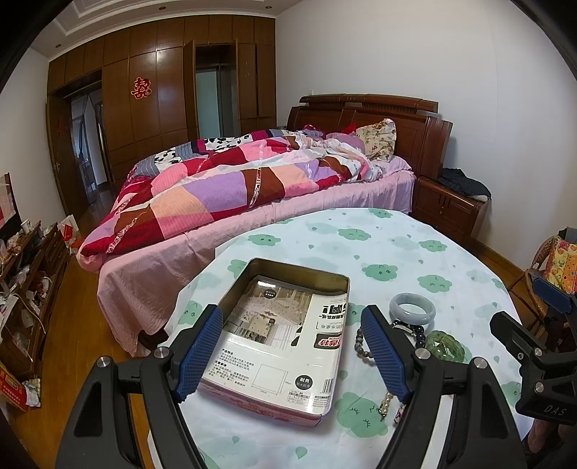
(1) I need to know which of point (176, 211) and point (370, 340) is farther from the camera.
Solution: Point (176, 211) lies farther out.
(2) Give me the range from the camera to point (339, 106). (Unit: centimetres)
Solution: It's 191.1 centimetres away.
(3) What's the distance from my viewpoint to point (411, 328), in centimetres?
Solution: 25.2 centimetres from the camera.
